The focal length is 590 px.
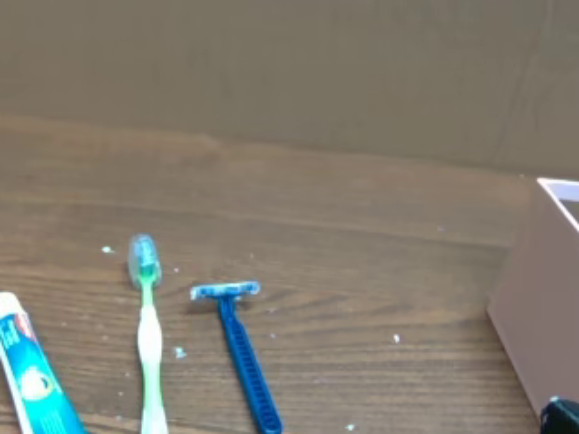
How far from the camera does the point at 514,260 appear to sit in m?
0.38

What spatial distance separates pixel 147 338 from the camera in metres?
0.33

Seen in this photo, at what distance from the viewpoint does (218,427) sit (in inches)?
11.74

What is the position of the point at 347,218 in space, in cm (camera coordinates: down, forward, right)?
(0.1, 50.5, 4.8)

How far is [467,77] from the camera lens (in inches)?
23.26

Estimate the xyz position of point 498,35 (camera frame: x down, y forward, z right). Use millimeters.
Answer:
(-173, 570, 197)

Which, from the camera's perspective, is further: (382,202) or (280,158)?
(280,158)

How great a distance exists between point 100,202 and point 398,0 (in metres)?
0.33

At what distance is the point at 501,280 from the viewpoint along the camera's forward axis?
39.6cm

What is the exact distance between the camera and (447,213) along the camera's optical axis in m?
0.54

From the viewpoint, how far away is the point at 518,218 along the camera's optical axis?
54.6 cm

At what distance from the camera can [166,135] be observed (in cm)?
60.4

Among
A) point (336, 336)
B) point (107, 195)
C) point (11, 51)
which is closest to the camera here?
point (336, 336)

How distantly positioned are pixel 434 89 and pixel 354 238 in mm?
209

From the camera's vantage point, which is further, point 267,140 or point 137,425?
point 267,140

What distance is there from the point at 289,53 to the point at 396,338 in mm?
315

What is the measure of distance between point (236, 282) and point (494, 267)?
204 mm

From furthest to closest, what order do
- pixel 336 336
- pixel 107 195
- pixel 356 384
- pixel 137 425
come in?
1. pixel 107 195
2. pixel 336 336
3. pixel 356 384
4. pixel 137 425

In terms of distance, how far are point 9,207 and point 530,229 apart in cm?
37.4

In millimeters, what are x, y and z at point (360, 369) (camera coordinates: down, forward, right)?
(89, 350, 41)

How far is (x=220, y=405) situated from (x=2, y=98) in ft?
1.47

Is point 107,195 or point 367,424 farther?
point 107,195

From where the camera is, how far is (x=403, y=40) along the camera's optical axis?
571 mm
